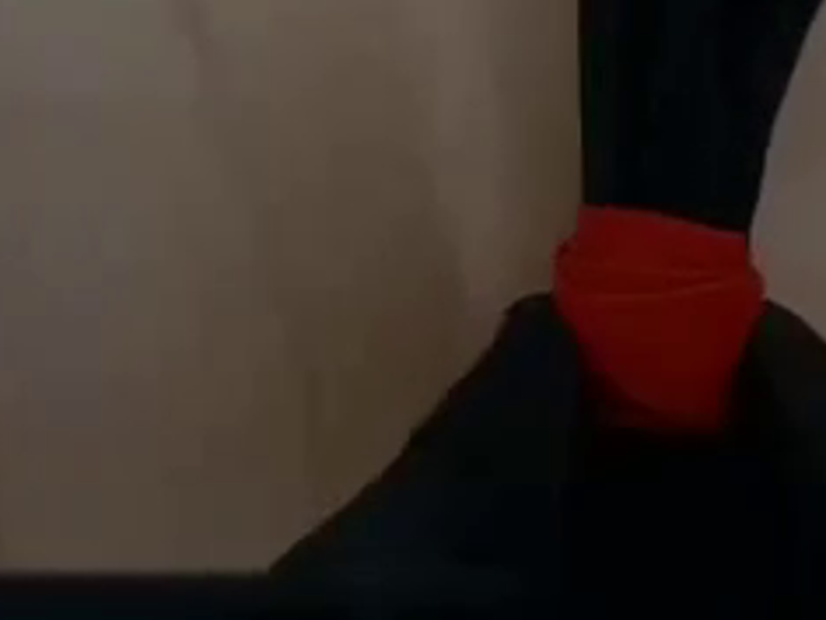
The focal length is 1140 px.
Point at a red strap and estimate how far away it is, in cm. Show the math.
Location: (663, 295)
Endpoints: (645, 429), (666, 216)
Apparent size = √((666 - 645)² + (429 - 216)²) = 214 px
True size ≈ 1.8 cm
Depth = focal length × true size / apparent size = 1140 × 1.8 / 214 = 9.6 cm
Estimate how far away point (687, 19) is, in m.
0.101
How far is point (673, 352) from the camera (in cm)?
9.5
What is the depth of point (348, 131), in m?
0.109
